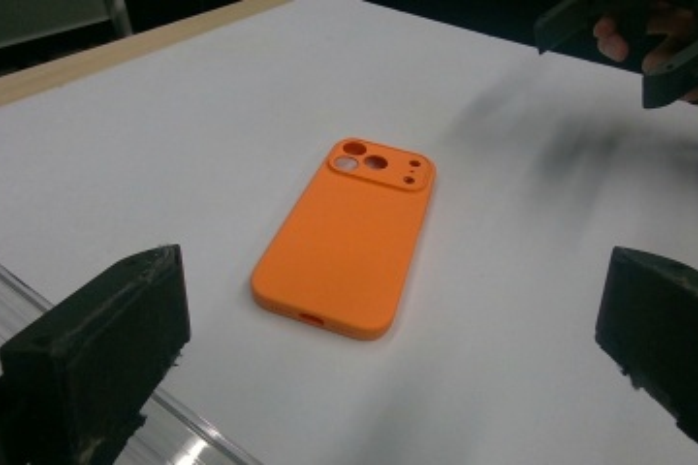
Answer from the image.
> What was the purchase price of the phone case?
The photo cannot show that.
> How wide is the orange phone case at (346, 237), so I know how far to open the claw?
~7.4 centimetres
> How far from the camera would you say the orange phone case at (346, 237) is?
~23.7 centimetres
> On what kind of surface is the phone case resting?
It is resting on a smooth, white, flat surface that resembles a tabletop.
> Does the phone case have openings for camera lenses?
Yes, there are several openings near one end of the case.
